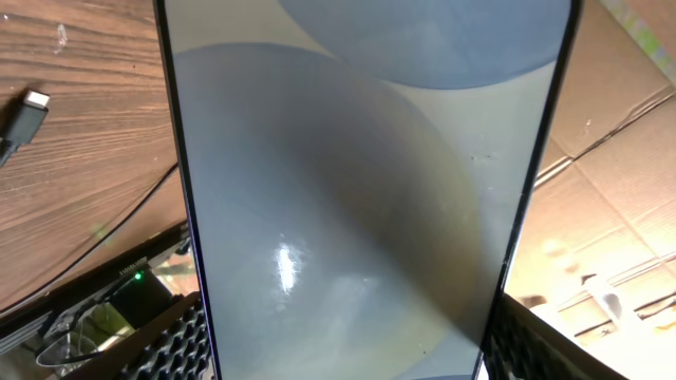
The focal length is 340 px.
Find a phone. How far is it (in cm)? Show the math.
Position in the image: (362, 107)
Opposite edges: (184, 190), (530, 190)
Apparent span = 530 - 184 = 346 px
Physical span: about 7.4 cm
Distance = focal length * physical span / apparent span = 340 * 7.4 / 346 = 7.3 cm
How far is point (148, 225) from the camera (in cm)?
45.2
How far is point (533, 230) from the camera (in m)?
0.847
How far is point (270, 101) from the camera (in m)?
0.067
